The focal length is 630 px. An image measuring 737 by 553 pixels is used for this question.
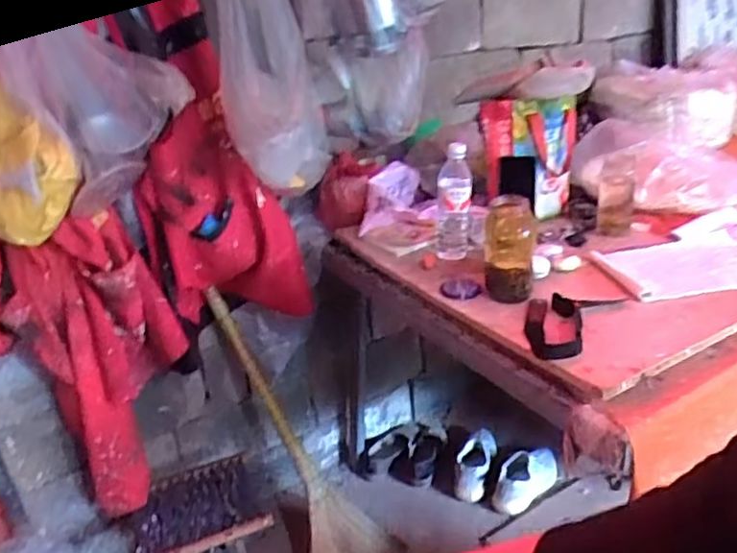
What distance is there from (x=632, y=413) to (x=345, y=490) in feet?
3.888

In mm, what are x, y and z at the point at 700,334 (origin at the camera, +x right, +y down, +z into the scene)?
(521, 91, 981)

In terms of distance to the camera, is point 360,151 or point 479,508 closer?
point 360,151

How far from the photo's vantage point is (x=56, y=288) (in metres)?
1.163

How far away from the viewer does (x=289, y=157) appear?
1.214m

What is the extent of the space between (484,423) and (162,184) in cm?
129.9

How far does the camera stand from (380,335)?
75.29 inches

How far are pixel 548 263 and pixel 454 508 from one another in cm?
92.0

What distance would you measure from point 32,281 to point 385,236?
70.3 centimetres

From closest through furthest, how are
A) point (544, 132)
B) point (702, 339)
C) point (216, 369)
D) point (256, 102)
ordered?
point (702, 339)
point (256, 102)
point (544, 132)
point (216, 369)

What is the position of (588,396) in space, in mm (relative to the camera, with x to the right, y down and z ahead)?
(308, 167, 875)

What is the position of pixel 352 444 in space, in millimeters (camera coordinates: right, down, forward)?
(-52, 552, 2049)

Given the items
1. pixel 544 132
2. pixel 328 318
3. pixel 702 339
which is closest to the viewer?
pixel 702 339

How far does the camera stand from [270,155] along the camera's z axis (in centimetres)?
118.2

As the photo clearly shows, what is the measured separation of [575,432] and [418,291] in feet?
1.387

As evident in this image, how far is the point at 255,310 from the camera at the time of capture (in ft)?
5.196

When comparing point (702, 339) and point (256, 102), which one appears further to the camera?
point (256, 102)

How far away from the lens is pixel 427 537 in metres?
1.737

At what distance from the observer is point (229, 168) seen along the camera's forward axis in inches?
47.41

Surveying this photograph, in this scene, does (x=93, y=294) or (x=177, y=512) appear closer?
(x=93, y=294)

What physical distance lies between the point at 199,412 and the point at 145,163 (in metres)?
0.789

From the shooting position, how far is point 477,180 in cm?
151.3

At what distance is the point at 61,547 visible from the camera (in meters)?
1.552
